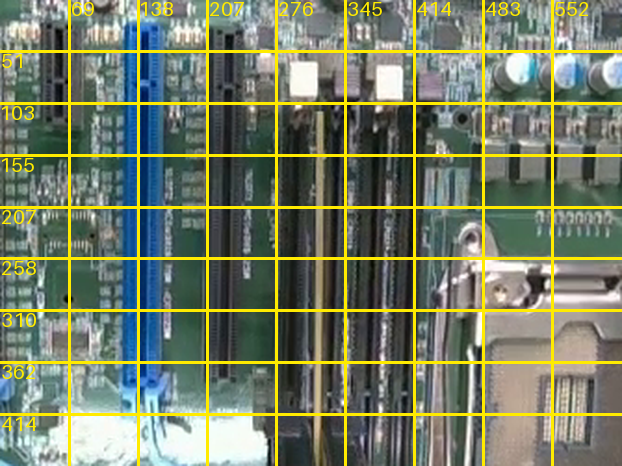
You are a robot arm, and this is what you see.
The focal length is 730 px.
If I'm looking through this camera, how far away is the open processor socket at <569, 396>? 207 millimeters
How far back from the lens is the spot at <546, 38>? 198 millimeters
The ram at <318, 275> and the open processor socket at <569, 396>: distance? 81 millimeters
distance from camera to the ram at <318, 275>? 183 millimeters
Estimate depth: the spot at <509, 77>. 190 millimeters
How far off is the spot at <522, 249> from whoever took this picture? 203 millimeters
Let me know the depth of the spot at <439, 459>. 205 millimeters
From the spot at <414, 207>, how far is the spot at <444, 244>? 14 millimeters
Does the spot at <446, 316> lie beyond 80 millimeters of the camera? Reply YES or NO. YES
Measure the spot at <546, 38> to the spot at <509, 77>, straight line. 19 millimeters
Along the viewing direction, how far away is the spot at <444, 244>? 200 millimeters
